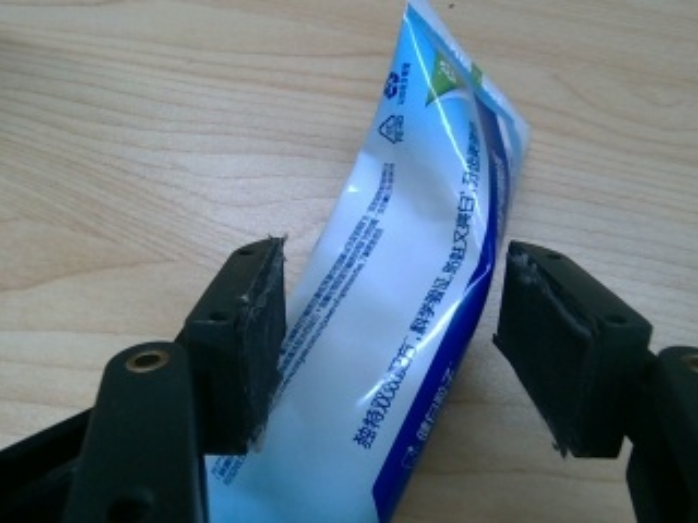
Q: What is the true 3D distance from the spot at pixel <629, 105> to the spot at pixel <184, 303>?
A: 6.1in
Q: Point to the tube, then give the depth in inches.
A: <406, 327>, 4.0in
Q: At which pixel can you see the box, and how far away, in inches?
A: I can't spot any box.
